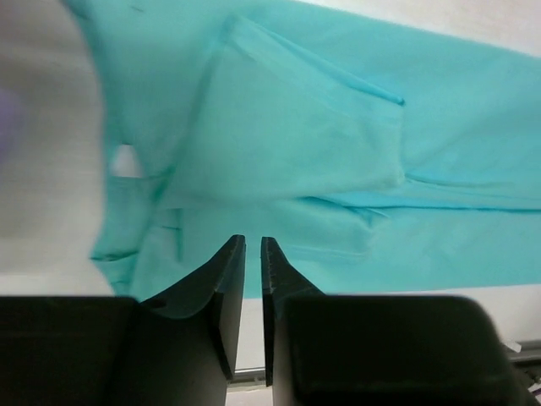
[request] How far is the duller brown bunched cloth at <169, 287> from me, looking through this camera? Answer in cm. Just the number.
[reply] No duller brown bunched cloth in view
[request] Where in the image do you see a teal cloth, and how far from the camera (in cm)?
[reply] <338, 152>, 23.9 centimeters
